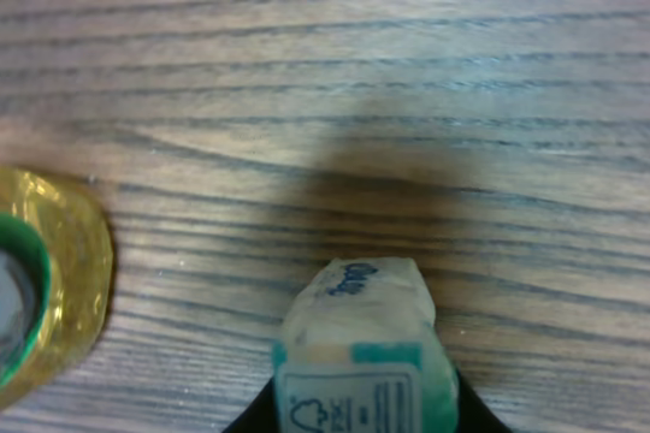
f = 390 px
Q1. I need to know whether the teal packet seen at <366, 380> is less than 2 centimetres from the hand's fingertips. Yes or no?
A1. no

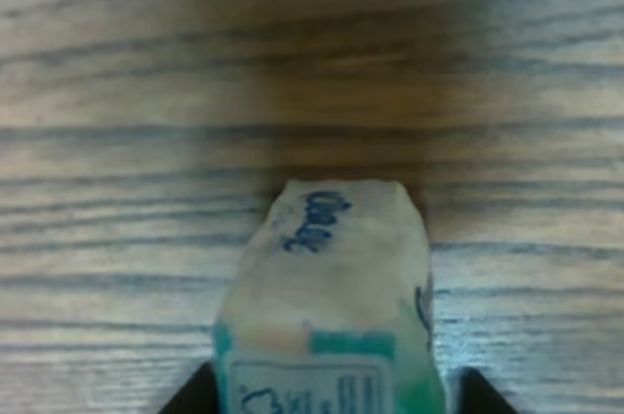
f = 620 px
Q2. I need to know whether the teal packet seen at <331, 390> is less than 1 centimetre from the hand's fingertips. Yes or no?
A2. no

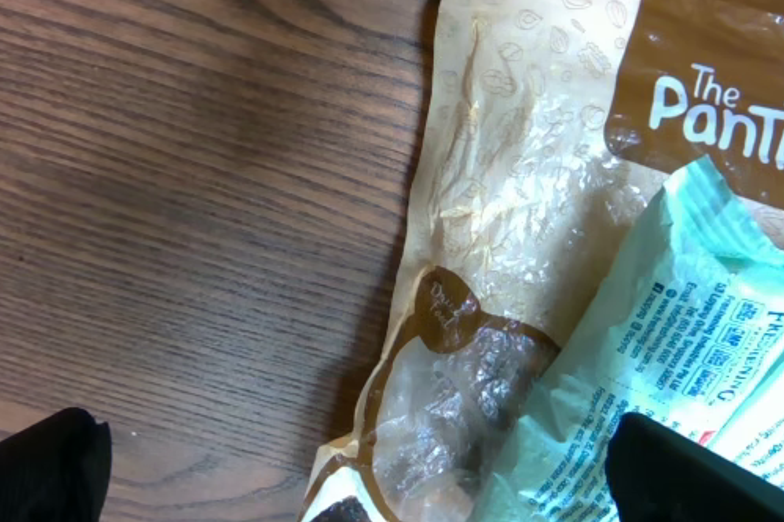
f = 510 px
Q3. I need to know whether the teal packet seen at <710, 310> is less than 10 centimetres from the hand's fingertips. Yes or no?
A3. yes

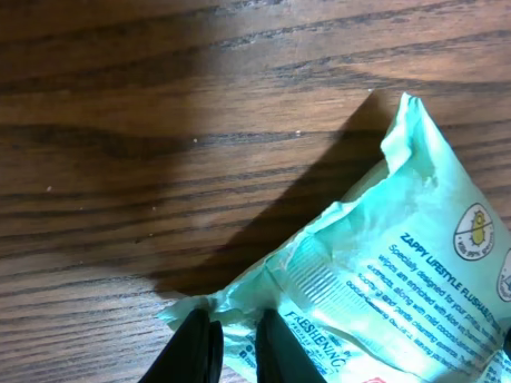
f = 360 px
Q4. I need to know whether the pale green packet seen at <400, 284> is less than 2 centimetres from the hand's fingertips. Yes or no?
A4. no

